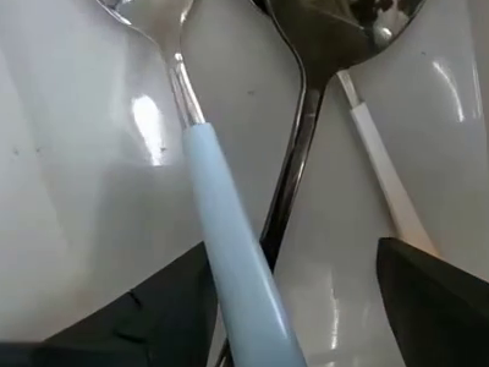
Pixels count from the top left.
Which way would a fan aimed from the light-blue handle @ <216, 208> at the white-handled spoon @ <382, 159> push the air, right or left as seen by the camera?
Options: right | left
right

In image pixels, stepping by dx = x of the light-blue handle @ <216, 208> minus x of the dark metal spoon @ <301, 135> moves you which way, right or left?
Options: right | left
left

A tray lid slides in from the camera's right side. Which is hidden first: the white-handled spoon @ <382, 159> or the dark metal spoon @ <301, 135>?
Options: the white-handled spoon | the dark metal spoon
the white-handled spoon

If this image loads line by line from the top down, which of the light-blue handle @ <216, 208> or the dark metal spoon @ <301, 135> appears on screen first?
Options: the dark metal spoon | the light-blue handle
the dark metal spoon

